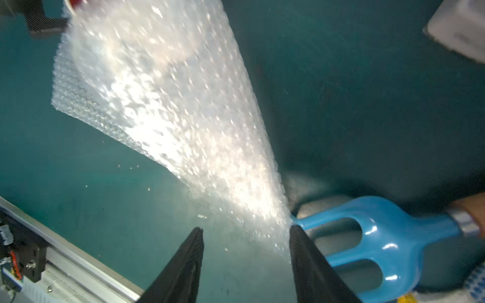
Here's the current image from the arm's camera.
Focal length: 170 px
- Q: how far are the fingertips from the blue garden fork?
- 118 millimeters
